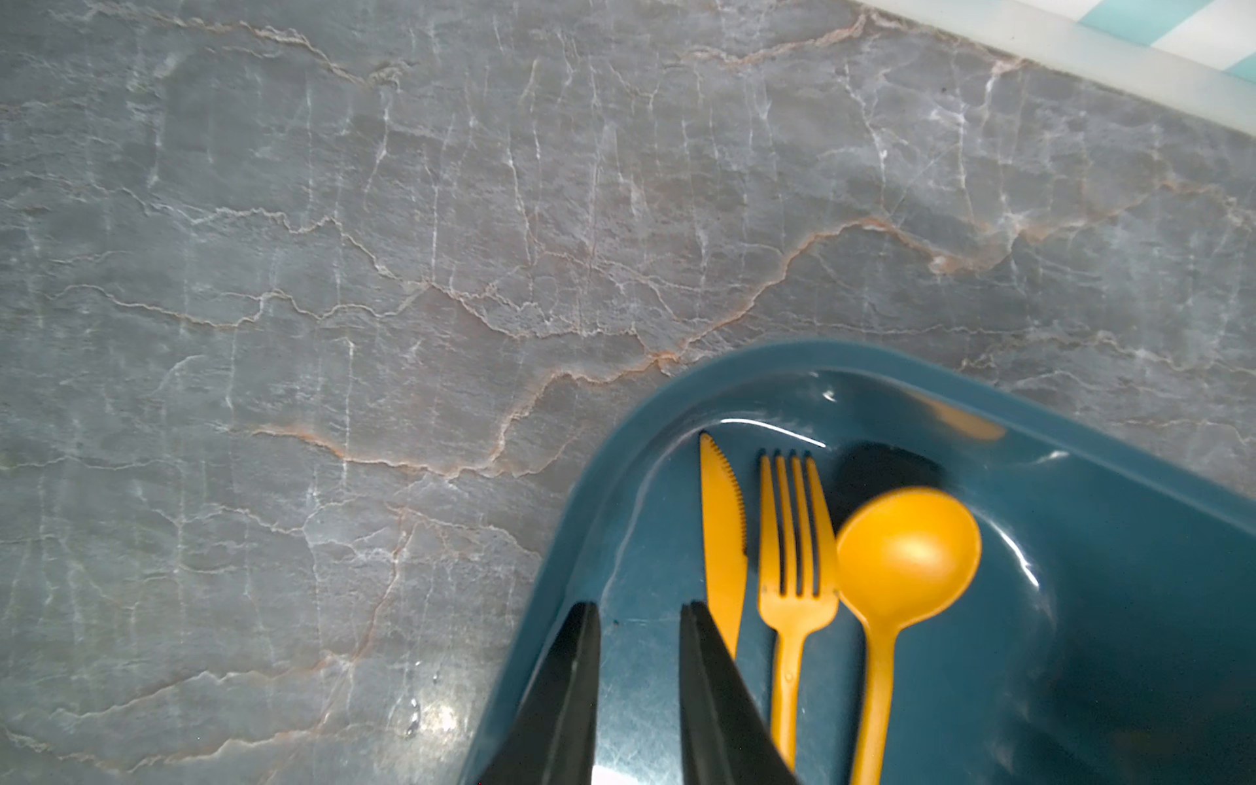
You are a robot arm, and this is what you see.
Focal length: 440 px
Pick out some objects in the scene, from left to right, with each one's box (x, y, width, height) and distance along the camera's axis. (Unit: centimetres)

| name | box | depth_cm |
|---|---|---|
| yellow knife | [700, 432, 48, 225] | 13.5 |
| yellow fork | [759, 453, 80, 317] | 12.5 |
| yellow spoon | [836, 488, 145, 297] | 12.6 |

